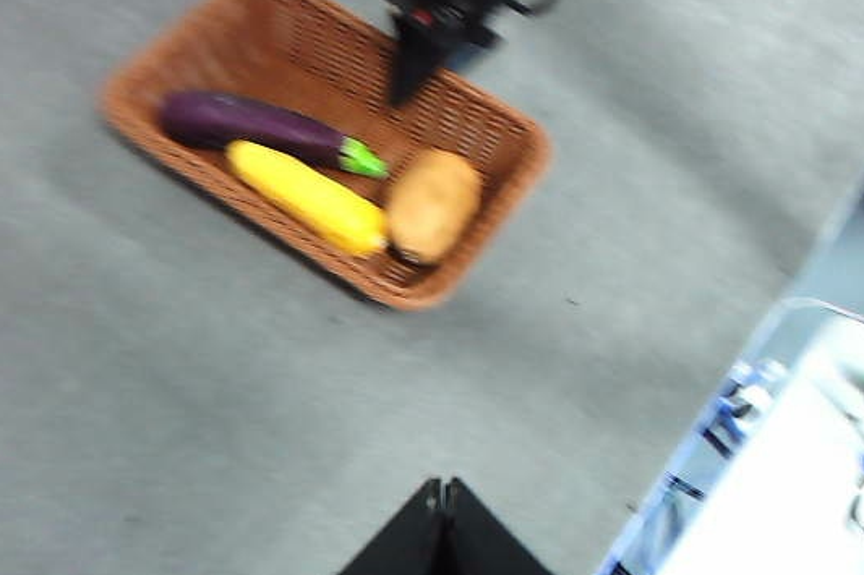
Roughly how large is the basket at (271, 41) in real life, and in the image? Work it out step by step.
Physical size ≈ 29.9 cm
Edges: (169, 27), (492, 235)
Size in the image = √((492 - 169)² + (235 - 27)²) = 384 px
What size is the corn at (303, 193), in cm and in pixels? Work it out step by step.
Physical size ≈ 14.3 cm
Edges: (227, 147), (385, 243)
Size in the image = √((385 - 227)² + (243 - 147)²) = 185 px
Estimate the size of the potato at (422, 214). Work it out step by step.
Physical size ≈ 8.6 cm
Edges: (396, 247), (467, 162)
Size in the image = √((467 - 396)² + (247 - 162)²) = 111 px
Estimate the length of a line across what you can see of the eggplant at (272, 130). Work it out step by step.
Physical size ≈ 15.8 cm
Edges: (160, 111), (366, 146)
Size in the image = √((366 - 160)² + (146 - 111)²) = 209 px
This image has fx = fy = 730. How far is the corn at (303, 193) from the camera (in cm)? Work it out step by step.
Depth = focal length × physical size / size in the image = 730 × 14.3 / 185 = 56.4 cm
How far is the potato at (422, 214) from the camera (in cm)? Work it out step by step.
Depth = focal length × physical size / size in the image = 730 × 8.6 / 111 = 56.6 cm
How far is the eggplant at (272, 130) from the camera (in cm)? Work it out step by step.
Depth = focal length × physical size / size in the image = 730 × 15.8 / 209 = 55.2 cm
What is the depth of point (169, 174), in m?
0.59
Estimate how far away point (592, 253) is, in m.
0.59
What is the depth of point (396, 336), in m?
0.54
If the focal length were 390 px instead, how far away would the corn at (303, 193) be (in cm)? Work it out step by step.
Depth = focal length × physical size / size in the image = 390 × 14.3 / 185 = 30.1 cm
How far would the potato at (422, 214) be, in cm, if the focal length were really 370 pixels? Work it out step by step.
Depth = focal length × physical size / size in the image = 370 × 8.6 / 111 = 28.7 cm
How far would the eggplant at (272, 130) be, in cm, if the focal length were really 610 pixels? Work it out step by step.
Depth = focal length × physical size / size in the image = 610 × 15.8 / 209 = 46.1 cm
